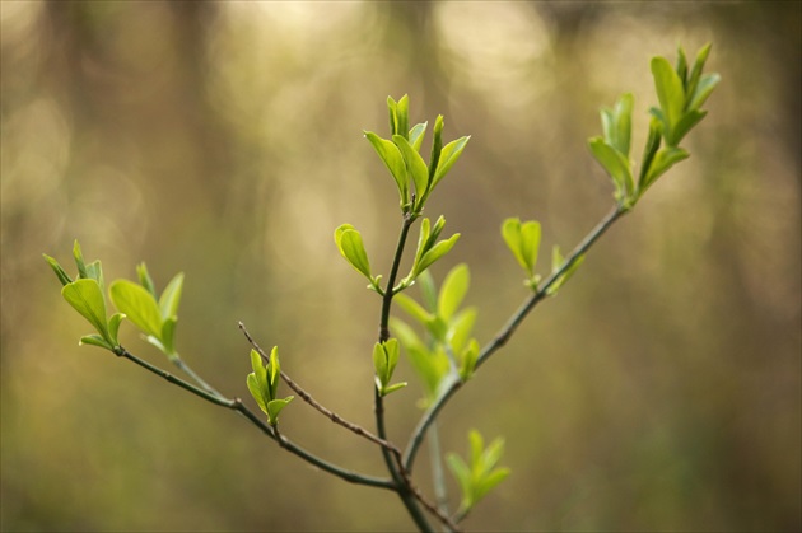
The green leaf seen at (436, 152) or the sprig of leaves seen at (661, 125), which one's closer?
green leaf
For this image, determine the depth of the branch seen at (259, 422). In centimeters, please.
24.1
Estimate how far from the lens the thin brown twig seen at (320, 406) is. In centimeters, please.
23.6
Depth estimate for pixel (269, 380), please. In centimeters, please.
24.3
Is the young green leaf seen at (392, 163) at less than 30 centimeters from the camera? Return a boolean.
True
